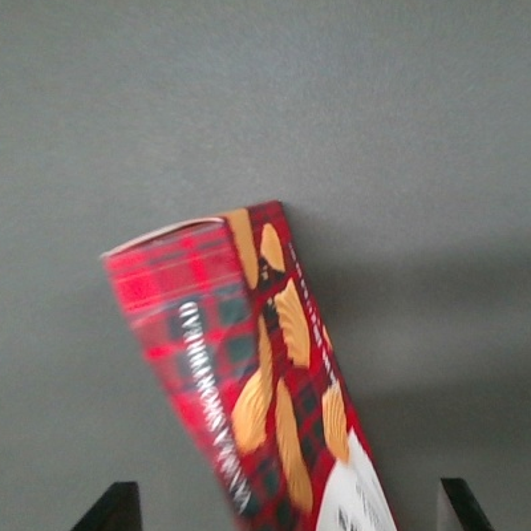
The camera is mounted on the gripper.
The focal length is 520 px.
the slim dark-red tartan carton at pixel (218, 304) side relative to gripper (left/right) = left
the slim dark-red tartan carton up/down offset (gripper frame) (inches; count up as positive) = +2.2
